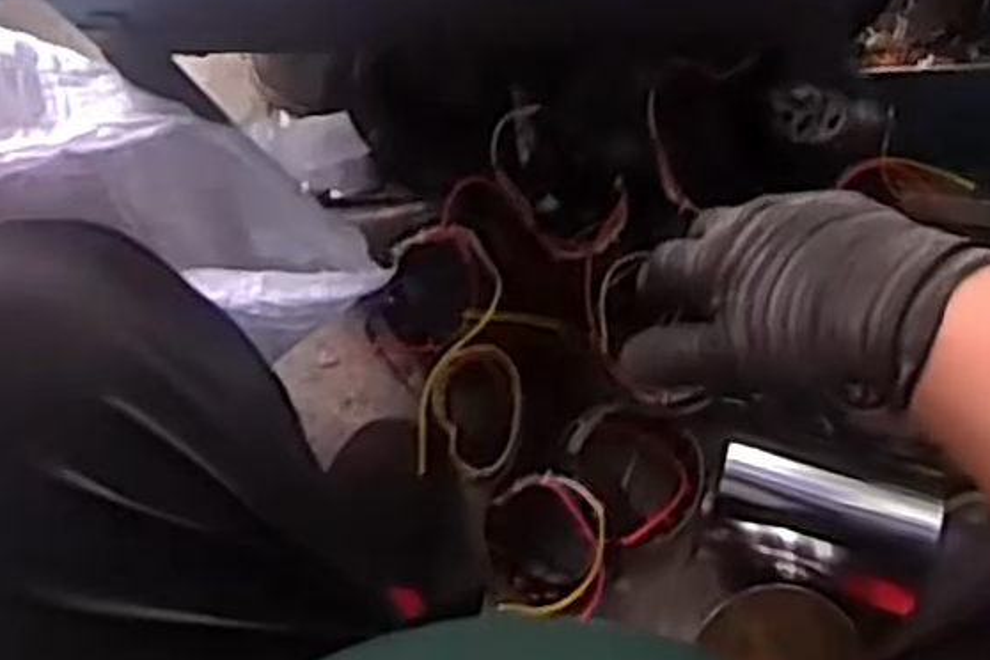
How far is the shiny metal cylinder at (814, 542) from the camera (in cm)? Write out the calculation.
Opposite edges: (713, 493), (933, 561)
True span: about 17.3 cm
Span in pixels = sqrt((933 - 713)^2 + (561 - 493)^2) = 230 px
Focal length: about 1200 px
Distance = focal length * true span / span in pixels = 1200 * 17.3 / 230 = 90.3 cm
